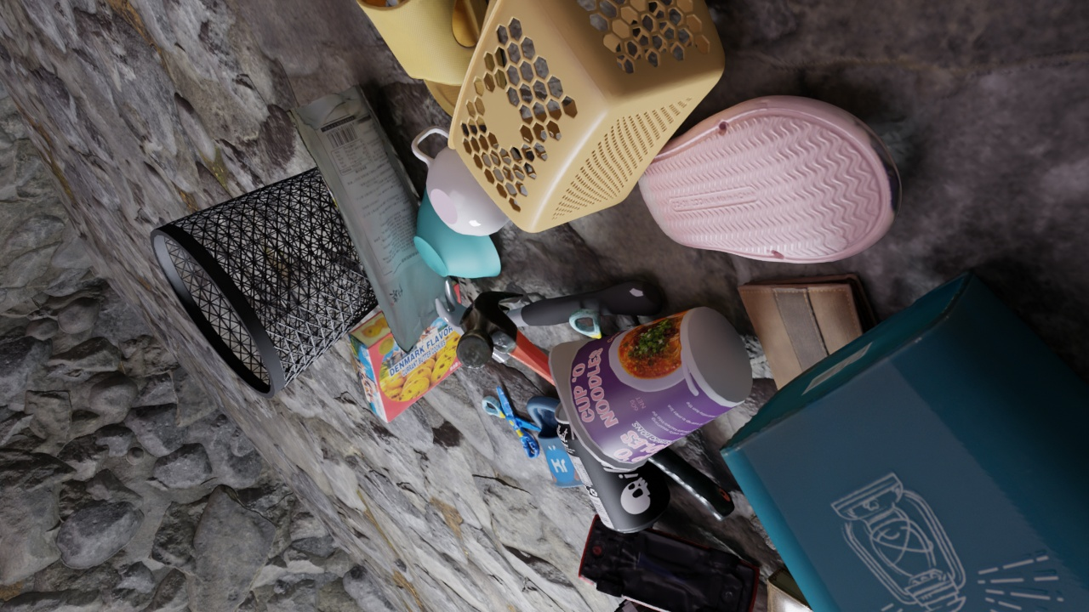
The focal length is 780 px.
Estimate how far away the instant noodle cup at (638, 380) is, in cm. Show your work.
Opposite edges: (568, 418), (749, 358)
Physical size across the view ≈ 15.8 cm
Apparent size = √((749 − 568)² + (418 − 358)²) = 191 px
Distance from the camera = focal length × physical size / apparent size = 780 × 15.8 / 191 = 64.5 cm
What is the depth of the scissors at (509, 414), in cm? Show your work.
Opposite edges: (484, 397), (538, 456)
Physical size across the view ≈ 10.7 cm
Apparent size = √((538 − 484)² + (456 − 397)²) = 80 px
Distance from the camera = focal length × physical size / apparent size = 780 × 10.7 / 80 = 104.3 cm
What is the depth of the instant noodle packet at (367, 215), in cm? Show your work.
Opposite edges: (326, 95), (431, 324)
Physical size across the view ≈ 26.9 cm
Apparent size = √((431 − 326)² + (324 − 95)²) = 252 px
Distance from the camera = focal length × physical size / apparent size = 780 × 26.9 / 252 = 83.3 cm
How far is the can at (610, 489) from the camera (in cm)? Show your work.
Opposite edges: (555, 418), (670, 496)
Physical size across the view ≈ 14.7 cm
Apparent size = √((670 − 555)² + (496 − 418)²) = 139 px
Distance from the camera = focal length × physical size / apparent size = 780 × 14.7 / 139 = 82.5 cm
